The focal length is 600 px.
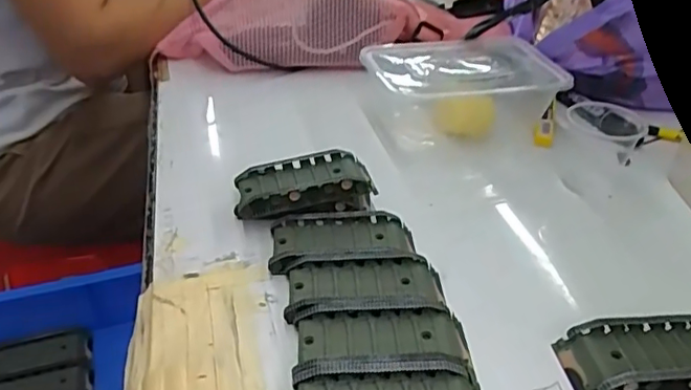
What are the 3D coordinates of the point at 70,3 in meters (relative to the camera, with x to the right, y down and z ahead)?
(-0.304, -0.211, 0.659)

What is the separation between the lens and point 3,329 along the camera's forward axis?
0.633 metres

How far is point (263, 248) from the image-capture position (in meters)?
0.405

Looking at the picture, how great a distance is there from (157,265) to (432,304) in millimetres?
183

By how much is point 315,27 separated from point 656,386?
0.482 m

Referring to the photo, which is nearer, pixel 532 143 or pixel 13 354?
pixel 532 143

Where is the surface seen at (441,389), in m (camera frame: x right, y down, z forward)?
(0.049, 0.099, 0.305)

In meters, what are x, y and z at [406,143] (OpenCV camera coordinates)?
(0.053, -0.045, 0.518)

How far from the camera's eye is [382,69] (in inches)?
21.50

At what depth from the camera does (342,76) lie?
643 mm

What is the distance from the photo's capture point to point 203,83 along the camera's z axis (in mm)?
622

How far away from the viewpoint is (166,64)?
0.663 meters

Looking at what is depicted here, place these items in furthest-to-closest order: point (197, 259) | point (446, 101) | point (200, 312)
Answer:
1. point (446, 101)
2. point (197, 259)
3. point (200, 312)

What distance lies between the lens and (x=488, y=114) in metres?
0.522

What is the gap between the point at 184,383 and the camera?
0.311 metres

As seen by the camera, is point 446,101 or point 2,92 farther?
point 2,92

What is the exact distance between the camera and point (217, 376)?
31.9cm

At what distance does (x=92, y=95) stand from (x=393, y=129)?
1.561 feet

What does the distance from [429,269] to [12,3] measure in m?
0.531

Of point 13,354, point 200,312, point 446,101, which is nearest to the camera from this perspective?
point 200,312

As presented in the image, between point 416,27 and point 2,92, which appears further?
point 2,92

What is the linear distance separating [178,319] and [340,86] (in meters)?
0.350

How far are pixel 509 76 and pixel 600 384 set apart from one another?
0.967 ft
